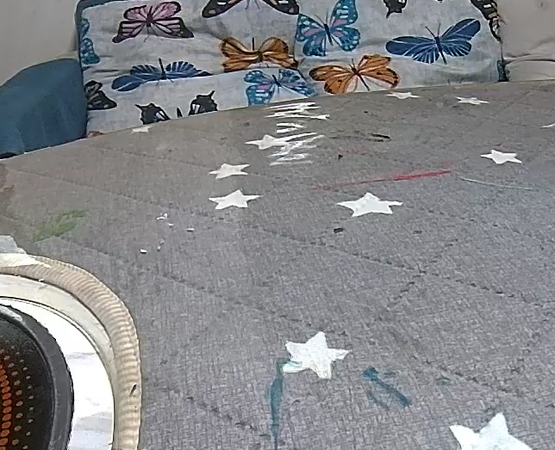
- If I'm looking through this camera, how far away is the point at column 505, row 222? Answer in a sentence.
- I'd say 0.28 m.
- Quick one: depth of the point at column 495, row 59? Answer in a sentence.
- It's roughly 1.65 m from the lens.
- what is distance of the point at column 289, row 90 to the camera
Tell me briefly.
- Estimated at 1.62 m.
